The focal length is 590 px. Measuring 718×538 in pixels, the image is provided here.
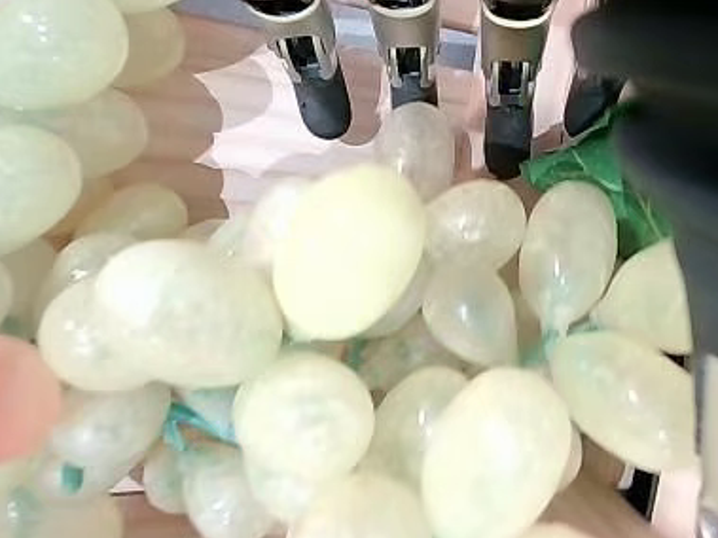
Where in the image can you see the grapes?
(353, 355)

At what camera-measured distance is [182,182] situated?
0.201m

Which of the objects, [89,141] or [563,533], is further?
[89,141]

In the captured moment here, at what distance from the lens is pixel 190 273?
115mm

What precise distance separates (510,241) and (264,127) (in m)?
0.091

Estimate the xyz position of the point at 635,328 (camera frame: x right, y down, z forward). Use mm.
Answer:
(65, 14, 131)

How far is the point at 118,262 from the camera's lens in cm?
11.8

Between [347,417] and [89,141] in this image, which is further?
[89,141]

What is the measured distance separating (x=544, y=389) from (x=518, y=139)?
7.9 centimetres

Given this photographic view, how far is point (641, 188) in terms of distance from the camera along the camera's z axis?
6.0 centimetres

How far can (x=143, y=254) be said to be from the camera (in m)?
0.117

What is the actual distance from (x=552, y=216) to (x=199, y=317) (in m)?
0.087

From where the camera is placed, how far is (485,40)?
0.466 ft

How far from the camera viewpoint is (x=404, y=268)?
0.117m

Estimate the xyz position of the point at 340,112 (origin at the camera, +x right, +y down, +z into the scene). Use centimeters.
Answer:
(-0.5, -4.1, 16.1)

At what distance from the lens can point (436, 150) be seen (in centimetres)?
16.7

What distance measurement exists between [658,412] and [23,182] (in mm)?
148

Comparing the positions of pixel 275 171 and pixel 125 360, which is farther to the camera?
pixel 275 171
